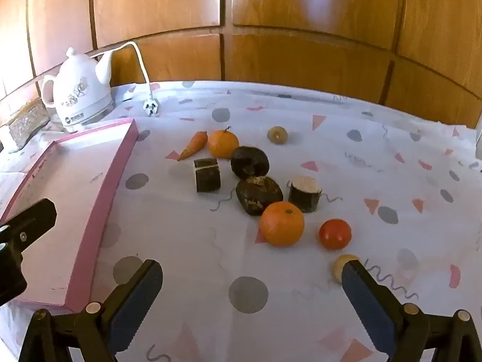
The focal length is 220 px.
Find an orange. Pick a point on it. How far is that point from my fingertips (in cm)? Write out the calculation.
Where the fingertips would meet: pixel (252, 255), depth ≈ 12.9 cm
Orange: pixel (281, 224), depth ≈ 17.8 cm
Ahead = object depth - fingertip depth = 17.8 - 12.9 = 4.9 cm
Right of the fingertips ≈ 2.3 cm
Down from the fingertips ≈ -1.2 cm
Total distance = √(ahead² + right² + down²) = √(4.9² + 2.3² + (-1.2)²) = 5.5 cm
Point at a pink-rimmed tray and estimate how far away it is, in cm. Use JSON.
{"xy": [77, 172], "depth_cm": 25.2}
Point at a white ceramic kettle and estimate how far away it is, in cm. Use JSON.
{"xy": [79, 94], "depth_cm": 33.1}
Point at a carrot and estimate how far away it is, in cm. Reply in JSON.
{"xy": [199, 140], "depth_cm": 29.3}
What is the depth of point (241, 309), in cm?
14.9
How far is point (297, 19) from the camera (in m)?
0.346
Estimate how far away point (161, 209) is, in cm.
21.5
